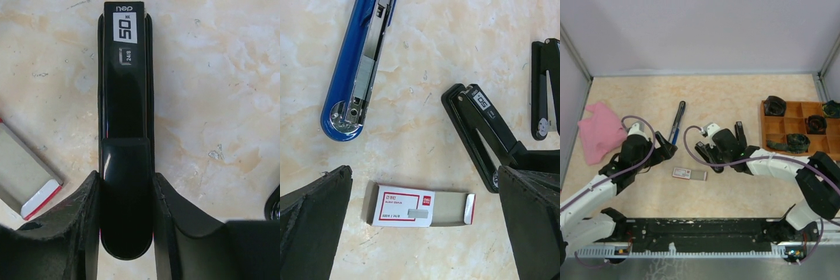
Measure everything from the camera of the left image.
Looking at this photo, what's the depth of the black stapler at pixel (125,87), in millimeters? approximately 139 millimeters
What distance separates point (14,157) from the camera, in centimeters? approximately 18.5 centimeters
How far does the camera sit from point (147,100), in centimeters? approximately 14.4 centimeters
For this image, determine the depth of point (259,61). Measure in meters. approximately 0.182 meters
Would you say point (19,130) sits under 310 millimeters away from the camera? yes
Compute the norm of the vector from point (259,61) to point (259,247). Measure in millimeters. approximately 178 millimeters
